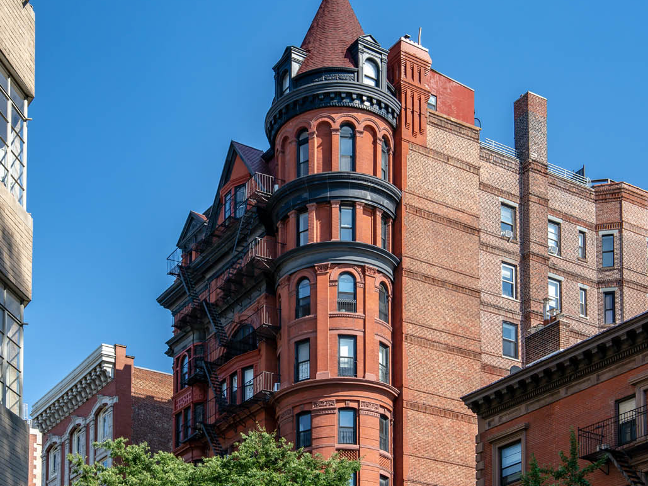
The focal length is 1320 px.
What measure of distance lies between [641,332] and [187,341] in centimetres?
3299

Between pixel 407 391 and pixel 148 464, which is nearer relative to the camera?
pixel 148 464

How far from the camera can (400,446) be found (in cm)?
5657

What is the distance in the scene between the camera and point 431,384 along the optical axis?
192 ft

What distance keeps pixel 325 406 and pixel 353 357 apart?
2497 mm

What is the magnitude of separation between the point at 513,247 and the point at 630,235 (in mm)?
7836

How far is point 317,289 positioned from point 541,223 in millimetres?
15216

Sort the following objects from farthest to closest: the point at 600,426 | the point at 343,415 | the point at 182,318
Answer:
1. the point at 182,318
2. the point at 343,415
3. the point at 600,426

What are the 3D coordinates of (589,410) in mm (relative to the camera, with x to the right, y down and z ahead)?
(8664, 5452, 43229)

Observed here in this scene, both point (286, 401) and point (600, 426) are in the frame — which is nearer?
point (600, 426)

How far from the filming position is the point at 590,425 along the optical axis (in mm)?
42853

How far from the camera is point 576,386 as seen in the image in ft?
144

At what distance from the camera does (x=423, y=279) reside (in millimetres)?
59968

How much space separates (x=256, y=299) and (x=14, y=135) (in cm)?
3961

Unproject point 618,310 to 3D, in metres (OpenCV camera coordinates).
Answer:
(15.03, 3.46, 67.79)

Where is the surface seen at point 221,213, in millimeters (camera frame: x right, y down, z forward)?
(-5219, -1498, 67478)

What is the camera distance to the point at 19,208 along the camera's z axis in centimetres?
2169

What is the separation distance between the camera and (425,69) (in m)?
63.7

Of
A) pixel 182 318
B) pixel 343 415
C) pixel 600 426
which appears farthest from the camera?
pixel 182 318

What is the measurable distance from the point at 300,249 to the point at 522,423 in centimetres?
1516

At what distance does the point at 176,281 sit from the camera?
70.4 metres

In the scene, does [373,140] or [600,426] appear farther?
[373,140]

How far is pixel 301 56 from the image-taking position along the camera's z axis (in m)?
61.2
